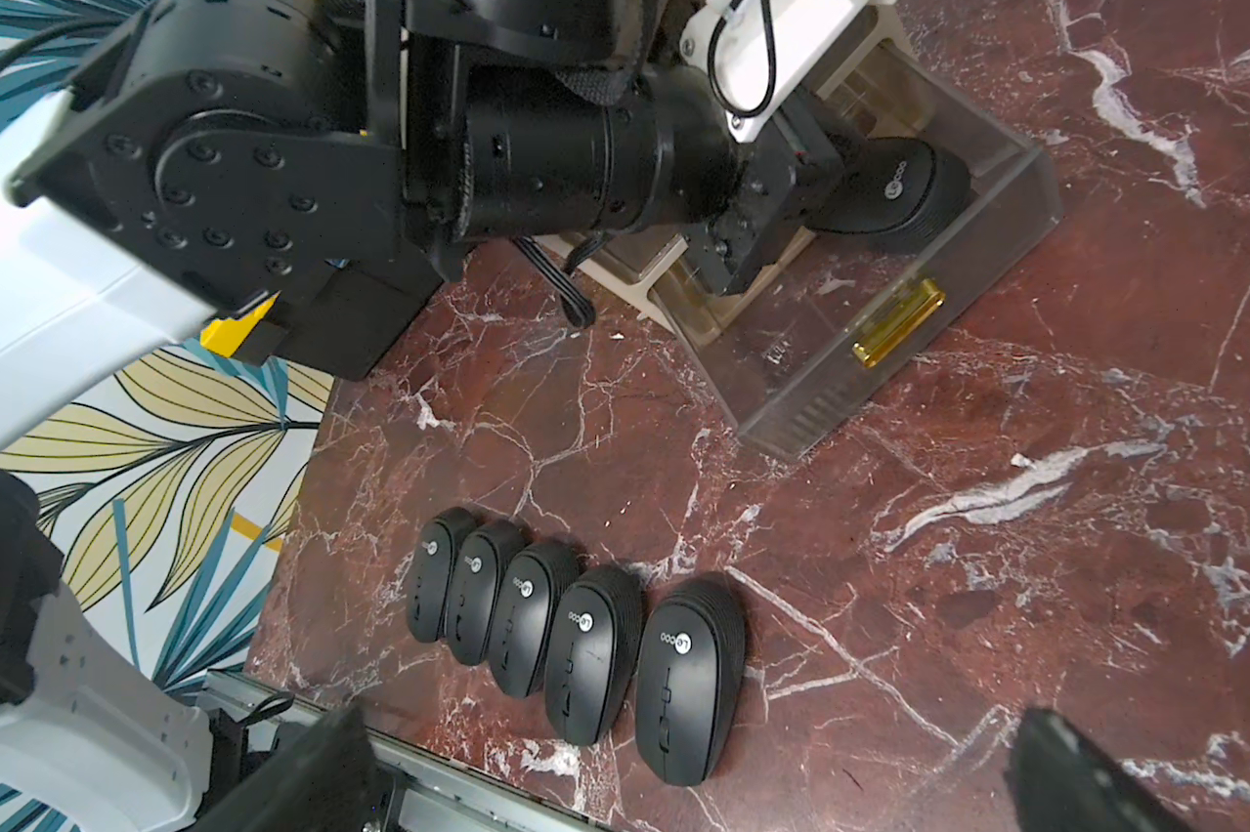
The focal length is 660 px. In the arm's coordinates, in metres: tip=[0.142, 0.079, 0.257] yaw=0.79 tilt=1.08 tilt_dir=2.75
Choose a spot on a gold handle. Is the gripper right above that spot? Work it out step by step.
Gold handle: pixel (925, 296)
Going straight down, the gripper lands at: (1028, 746)
Error right in the image ≈ -0.001 m
Error up in the image ≈ 0.188 m
Image right, in the arm's axes = (cos(yaw), sin(yaw)) = (cos(0.79), sin(0.79)) = (0.704, 0.710)
Image up, in the arm's axes = (-sin(yaw), cos(yaw)) = (-0.710, 0.704)
Move = error right * image right + error up * image up = -0.001 * (0.704, 0.710) + 0.188 * (-0.710, 0.704) = (-0.134, 0.132) m
Target = tip + move = (0.142, 0.079) + (-0.134, 0.132) = (0.008, 0.211) m
Distance to move = sqrt((-0.134)^2 + 0.132^2) = 0.188 m
Lined up (within 0.02 m)? 0.188 >= 0.02, so no
